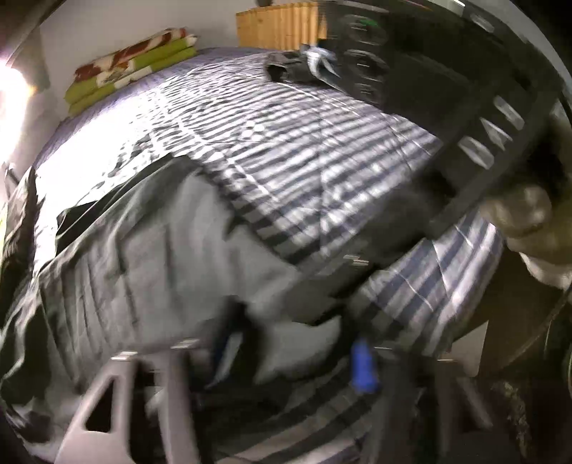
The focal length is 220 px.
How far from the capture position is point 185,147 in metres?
0.247

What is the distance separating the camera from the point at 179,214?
7.26 inches

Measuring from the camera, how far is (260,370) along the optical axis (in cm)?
10.2

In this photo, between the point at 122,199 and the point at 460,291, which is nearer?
the point at 460,291

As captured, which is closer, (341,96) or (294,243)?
(294,243)

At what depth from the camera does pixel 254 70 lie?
448 millimetres

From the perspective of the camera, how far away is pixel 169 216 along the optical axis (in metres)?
0.184

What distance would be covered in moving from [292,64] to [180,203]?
0.358m

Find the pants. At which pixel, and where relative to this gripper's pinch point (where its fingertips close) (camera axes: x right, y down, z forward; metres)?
(161,250), offset (-0.107, -0.028, 0.036)

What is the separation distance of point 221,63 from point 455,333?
2.982ft

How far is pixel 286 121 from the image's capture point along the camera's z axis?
0.272 m

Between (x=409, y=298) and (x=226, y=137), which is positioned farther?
(x=226, y=137)

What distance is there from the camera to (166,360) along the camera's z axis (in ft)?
0.202

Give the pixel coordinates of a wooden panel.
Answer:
(279, 25)

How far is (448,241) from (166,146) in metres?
0.356

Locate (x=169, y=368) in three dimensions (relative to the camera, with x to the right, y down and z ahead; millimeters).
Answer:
(-40, 43, 58)

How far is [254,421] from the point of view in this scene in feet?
0.334

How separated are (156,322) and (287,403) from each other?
0.350 ft

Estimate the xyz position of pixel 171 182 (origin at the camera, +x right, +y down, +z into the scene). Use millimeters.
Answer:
(-118, -61, 198)
